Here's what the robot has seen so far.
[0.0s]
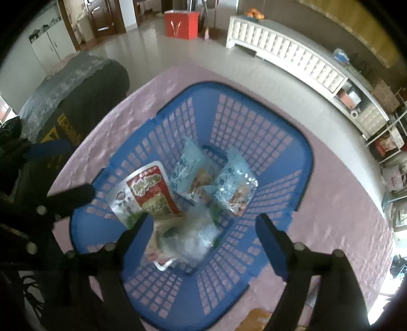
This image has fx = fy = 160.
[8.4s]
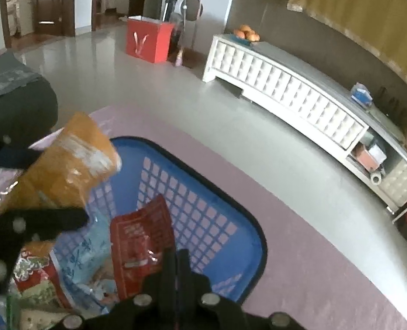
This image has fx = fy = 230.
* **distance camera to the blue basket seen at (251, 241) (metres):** 0.181
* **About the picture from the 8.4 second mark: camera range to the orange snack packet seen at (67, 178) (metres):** 0.117
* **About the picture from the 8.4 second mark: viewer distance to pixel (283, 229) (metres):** 0.349
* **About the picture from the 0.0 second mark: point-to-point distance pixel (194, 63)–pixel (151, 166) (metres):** 1.305
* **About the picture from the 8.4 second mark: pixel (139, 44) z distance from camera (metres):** 1.666
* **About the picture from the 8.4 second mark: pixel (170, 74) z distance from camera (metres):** 1.644
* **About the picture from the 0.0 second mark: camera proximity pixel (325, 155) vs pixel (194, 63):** pixel (325, 155)
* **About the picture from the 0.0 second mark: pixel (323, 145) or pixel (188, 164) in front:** pixel (188, 164)
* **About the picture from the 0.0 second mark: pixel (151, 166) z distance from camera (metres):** 0.192
